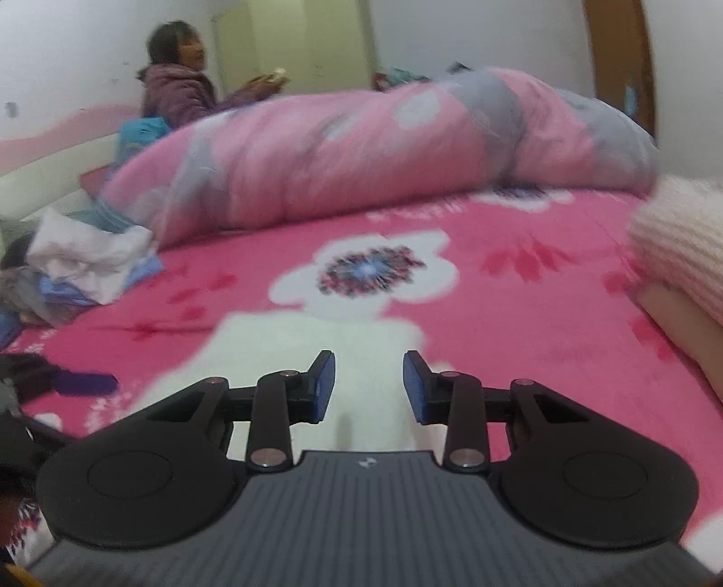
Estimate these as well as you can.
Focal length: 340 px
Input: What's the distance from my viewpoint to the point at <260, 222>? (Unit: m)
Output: around 0.650 m
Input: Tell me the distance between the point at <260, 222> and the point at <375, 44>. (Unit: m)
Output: around 2.047 m
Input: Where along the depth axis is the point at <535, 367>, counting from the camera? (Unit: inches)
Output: around 10.1 in
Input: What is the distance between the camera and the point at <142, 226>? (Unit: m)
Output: around 0.666 m
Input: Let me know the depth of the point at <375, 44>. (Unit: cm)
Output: around 195.6 cm
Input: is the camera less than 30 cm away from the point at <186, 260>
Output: nope
